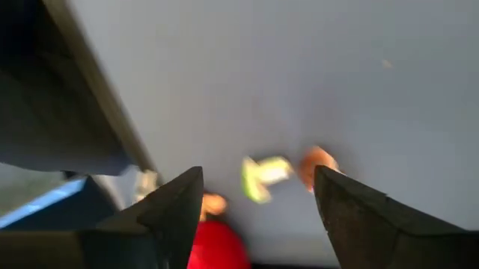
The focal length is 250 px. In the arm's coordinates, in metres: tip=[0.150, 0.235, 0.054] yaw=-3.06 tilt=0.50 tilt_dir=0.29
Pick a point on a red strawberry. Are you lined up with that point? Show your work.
Red strawberry: at (215, 248)
Going straight down, the gripper lands at: (300, 129)
Error right in the image ≈ -0.040 m
Error up in the image ≈ -0.086 m
Image right, in the arm's axes = (cos(yaw), sin(yaw)) = (cos(-3.06), sin(-3.06)) = (-0.997, -0.082)
Image up, in the arm's axes = (-sin(yaw), cos(yaw)) = (0.082, -0.997)
Move = error right × image right + error up × image up = -0.040 × (-0.997, -0.082) + (-0.086) × (0.082, -0.997) = (0.033, 0.089) m
Goal = tip + move = (0.150, 0.235) + (0.033, 0.089) = (0.183, 0.324) m
Length of the move = √(0.033² + 0.089²) = 0.095 m
Lined up (within 0.02 m)? 0.095 ≥ 0.02, so no
